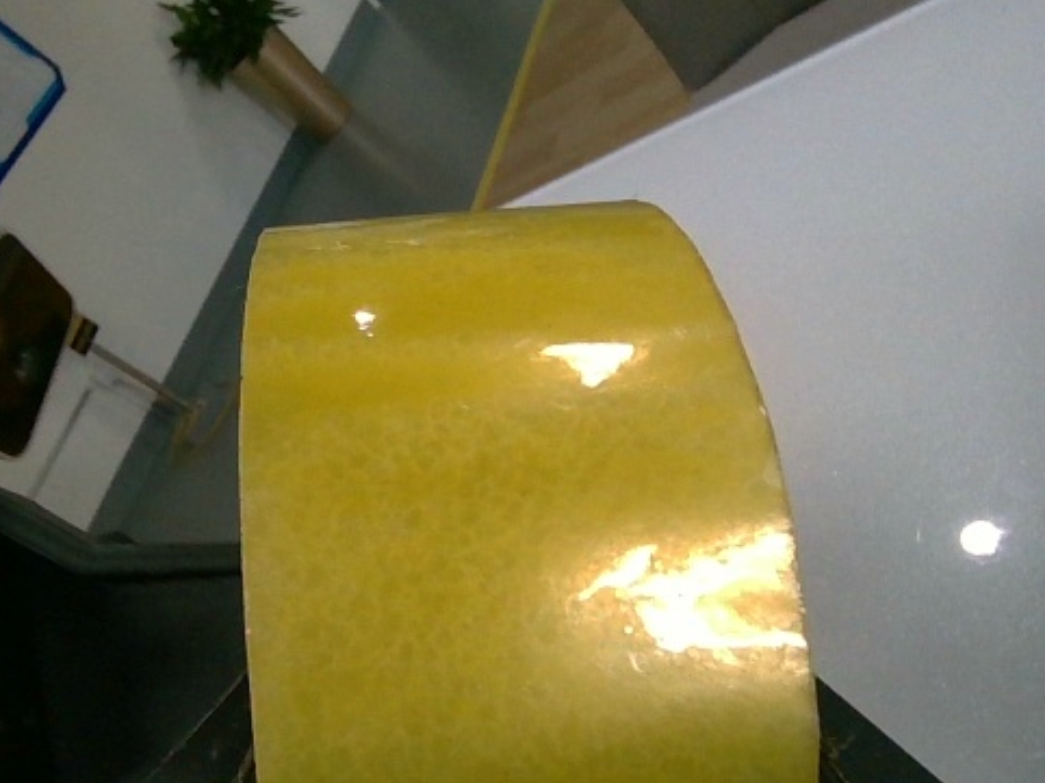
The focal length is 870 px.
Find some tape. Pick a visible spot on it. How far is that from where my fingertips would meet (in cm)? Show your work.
Where the fingertips would meet: pixel (526, 652), depth ≈ 10.0 cm
Tape: pixel (534, 710), depth ≈ 6.9 cm
Ahead = object depth - fingertip depth = 6.9 - 10.0 = -3.1 cm
Right of the fingertips ≈ -0.2 cm
Down from the fingertips ≈ -0.2 cm
Distance = √(ahead² + right² + down²) = √((-3.1)² + (-0.2)² + (-0.2)²) = 3.1 cm
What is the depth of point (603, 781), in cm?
6.9
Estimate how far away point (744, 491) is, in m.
0.075
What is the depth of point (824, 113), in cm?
59.9
